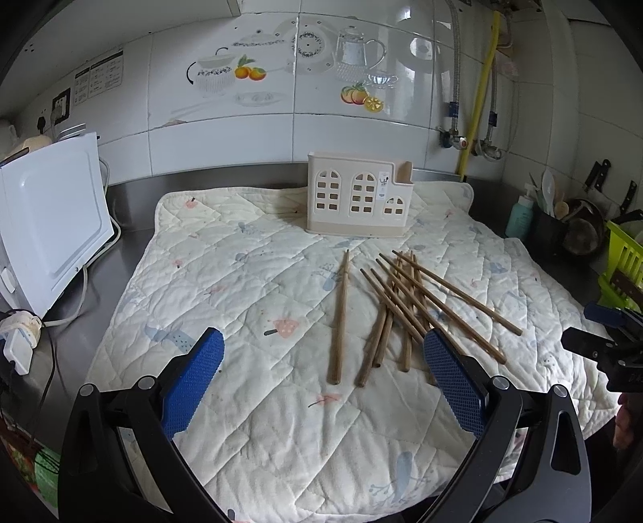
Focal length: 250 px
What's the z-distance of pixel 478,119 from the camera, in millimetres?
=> Close to 476 mm.
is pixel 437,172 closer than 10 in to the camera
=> No.
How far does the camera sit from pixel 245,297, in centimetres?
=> Looks like 29 cm.
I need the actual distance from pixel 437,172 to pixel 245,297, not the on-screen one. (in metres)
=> They're about 0.54 m apart.
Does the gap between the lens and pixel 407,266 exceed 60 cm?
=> No.
